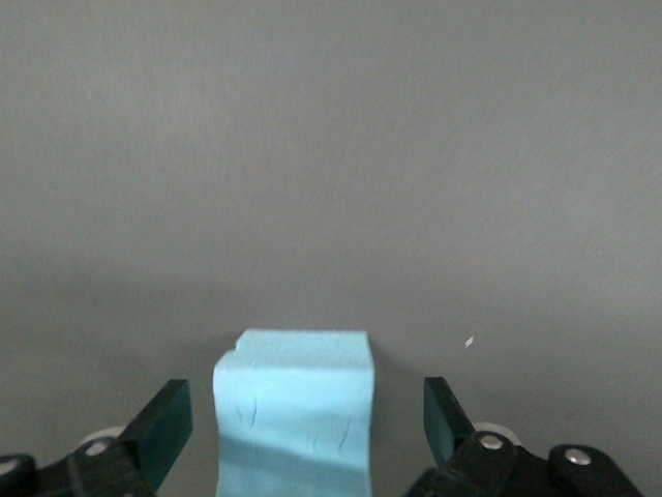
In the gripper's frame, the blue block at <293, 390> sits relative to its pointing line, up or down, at 0.4 inches up.
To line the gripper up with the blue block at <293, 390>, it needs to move 0.2 inches left.
